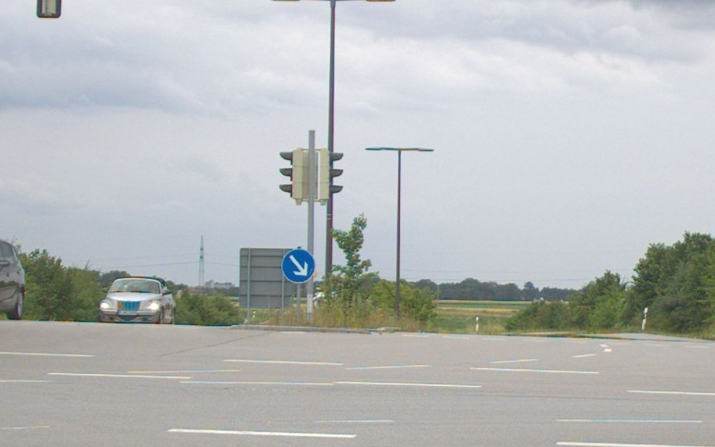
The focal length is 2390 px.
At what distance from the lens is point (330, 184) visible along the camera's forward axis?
44.1 m

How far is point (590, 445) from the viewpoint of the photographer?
1775 centimetres

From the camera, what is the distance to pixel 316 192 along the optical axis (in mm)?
43983

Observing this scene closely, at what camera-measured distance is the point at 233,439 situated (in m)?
17.6

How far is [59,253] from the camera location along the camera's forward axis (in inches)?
3166

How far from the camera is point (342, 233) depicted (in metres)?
41.6

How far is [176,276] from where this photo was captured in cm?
6738

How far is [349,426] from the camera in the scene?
62.3ft
